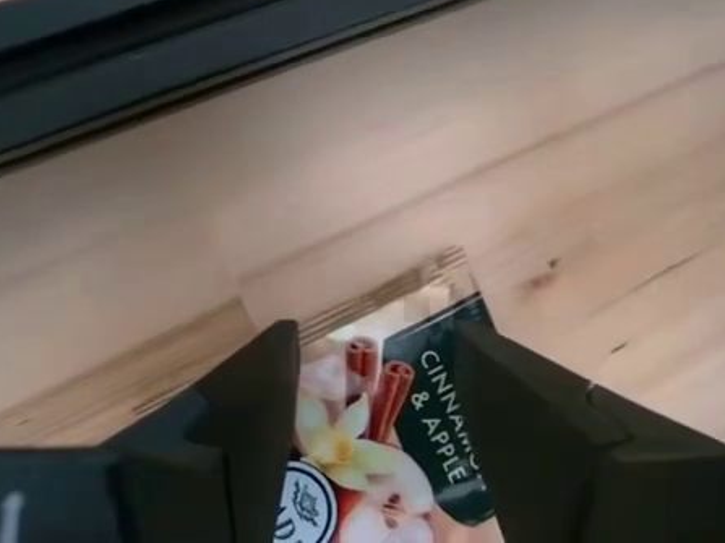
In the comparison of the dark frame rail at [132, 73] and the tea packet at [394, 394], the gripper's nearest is the tea packet.
